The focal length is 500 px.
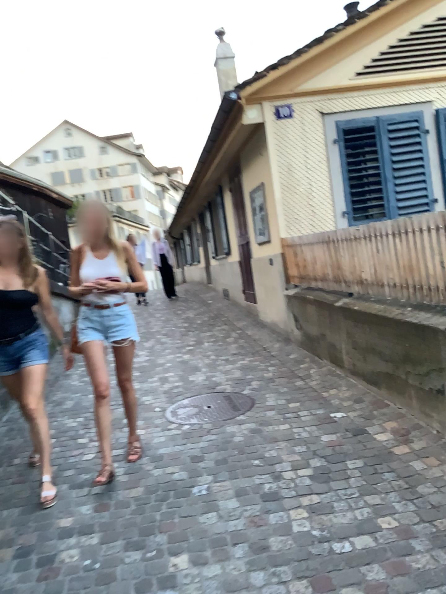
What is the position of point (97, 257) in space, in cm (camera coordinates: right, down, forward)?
(-79, -21, 315)

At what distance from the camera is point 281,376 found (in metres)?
4.68

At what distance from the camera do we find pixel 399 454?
9.31 ft

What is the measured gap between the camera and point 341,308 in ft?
13.7

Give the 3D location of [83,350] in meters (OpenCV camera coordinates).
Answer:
(-0.87, 0.38, 3.12)

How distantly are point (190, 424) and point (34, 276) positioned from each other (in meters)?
1.54

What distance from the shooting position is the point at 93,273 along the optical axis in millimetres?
3119

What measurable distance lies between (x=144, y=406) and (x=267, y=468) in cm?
166

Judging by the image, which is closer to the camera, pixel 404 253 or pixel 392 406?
pixel 404 253

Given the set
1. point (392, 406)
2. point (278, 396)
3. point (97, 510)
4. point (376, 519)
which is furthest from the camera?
point (278, 396)

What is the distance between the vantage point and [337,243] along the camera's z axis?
426cm

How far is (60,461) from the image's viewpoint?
324 centimetres

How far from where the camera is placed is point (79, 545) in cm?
231

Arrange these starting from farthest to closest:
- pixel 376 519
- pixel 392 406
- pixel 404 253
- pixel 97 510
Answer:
1. pixel 392 406
2. pixel 404 253
3. pixel 97 510
4. pixel 376 519

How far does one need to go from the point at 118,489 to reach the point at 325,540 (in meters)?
1.21

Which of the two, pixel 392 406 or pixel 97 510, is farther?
pixel 392 406

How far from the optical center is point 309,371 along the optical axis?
185 inches

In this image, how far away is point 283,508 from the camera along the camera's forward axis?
2.43 meters

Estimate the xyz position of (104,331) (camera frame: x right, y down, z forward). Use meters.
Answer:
(-0.74, 0.26, 3.13)

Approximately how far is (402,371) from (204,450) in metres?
1.44

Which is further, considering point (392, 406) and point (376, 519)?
point (392, 406)

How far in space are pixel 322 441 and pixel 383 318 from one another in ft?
3.21

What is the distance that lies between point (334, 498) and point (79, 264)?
204 centimetres
